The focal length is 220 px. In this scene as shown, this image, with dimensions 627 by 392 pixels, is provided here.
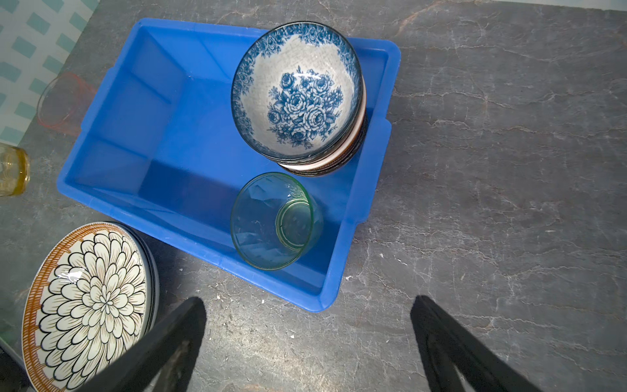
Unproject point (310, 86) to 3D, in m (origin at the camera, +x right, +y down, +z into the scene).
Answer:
(0.002, -0.100, 0.230)

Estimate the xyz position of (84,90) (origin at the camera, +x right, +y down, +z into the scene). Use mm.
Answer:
(-467, -189, 457)

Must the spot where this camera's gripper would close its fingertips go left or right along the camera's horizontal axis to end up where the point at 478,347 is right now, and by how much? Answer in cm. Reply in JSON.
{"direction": "right", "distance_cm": 5.2}

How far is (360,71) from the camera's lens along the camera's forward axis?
175 millimetres

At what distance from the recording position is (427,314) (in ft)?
0.271

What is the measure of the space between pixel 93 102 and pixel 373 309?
43.5 cm

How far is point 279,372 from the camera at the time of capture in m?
0.260

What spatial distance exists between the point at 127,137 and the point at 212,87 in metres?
0.147

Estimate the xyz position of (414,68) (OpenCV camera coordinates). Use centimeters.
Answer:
(14.9, -15.6, 30.7)

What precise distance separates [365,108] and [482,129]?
0.182 metres

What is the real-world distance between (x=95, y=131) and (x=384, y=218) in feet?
1.279

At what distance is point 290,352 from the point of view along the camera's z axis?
0.860 feet

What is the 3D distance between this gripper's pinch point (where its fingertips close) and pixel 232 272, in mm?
125

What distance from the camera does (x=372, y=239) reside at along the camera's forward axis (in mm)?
270

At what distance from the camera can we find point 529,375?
212mm

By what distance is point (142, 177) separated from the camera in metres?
0.360

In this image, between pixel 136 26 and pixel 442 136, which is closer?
pixel 442 136

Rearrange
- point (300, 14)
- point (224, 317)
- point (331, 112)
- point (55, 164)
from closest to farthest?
point (331, 112)
point (224, 317)
point (300, 14)
point (55, 164)

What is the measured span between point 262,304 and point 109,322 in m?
0.223

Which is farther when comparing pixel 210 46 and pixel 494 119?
pixel 210 46

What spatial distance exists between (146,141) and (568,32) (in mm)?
600

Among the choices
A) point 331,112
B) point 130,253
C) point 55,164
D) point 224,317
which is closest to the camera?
point 331,112

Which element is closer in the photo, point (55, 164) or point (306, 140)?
point (306, 140)

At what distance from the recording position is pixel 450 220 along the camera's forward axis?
0.841 feet

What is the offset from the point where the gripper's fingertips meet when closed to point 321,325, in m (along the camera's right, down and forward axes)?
(0.016, 0.104, 0.167)

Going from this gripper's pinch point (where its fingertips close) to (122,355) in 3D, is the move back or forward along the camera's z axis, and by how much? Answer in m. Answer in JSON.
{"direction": "back", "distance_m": 0.034}

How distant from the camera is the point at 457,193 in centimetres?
26.1
